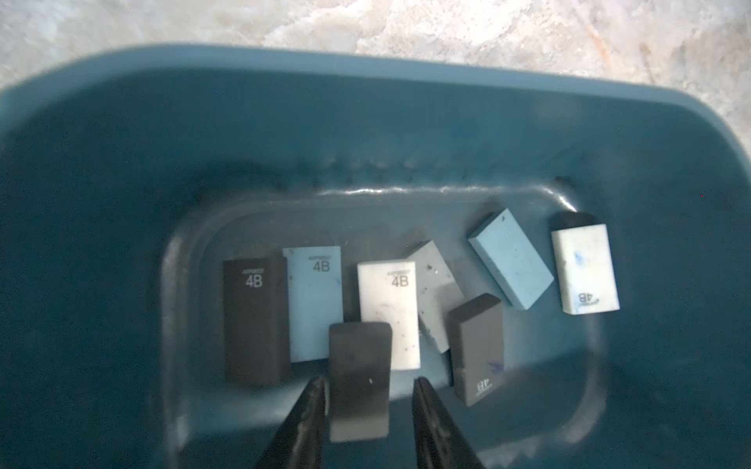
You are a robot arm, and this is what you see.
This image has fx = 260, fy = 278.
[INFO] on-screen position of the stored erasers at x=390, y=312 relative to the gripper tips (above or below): above
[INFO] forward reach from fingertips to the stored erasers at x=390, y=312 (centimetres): 2
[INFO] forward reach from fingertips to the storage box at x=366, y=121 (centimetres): 3
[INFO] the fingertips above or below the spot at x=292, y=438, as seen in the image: above
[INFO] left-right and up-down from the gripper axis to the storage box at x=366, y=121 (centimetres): 0 to the left / 8 up
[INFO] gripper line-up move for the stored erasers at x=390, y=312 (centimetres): 1 to the right / 1 up
